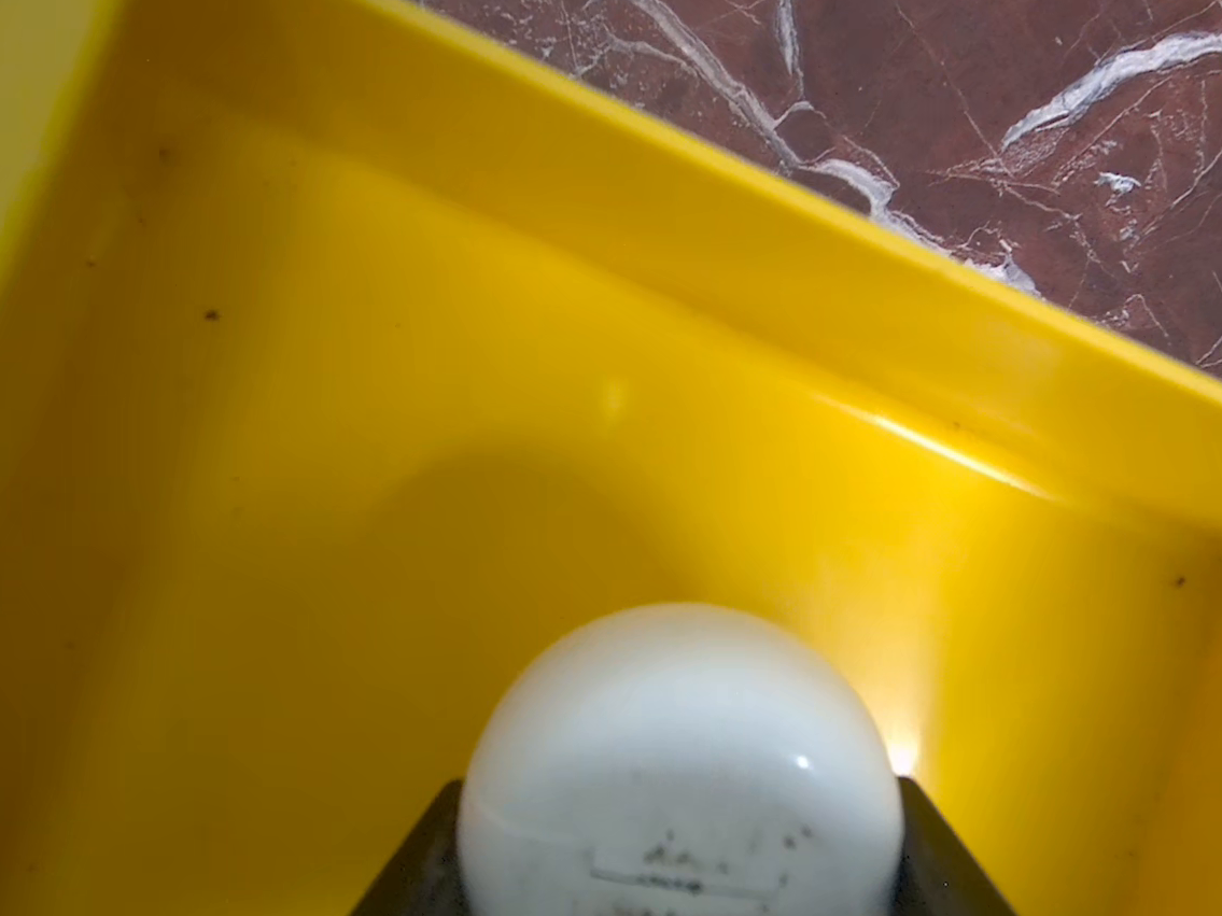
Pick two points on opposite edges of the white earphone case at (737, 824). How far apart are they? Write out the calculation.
Real span: about 4.7 cm
Opposite edges: (457, 824), (904, 824)
Span in the image = 904 - 457 = 447 px
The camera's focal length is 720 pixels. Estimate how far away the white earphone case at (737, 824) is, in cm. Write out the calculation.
Distance = focal length * real span / span in the image = 720 * 4.7 / 447 = 7.6 cm
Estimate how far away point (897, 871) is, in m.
0.079
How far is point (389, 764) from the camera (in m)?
0.115
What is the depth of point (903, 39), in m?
0.280
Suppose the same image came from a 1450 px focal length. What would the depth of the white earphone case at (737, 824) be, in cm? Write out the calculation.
Distance = focal length * real span / span in the image = 1450 * 4.7 / 447 = 15.2 cm
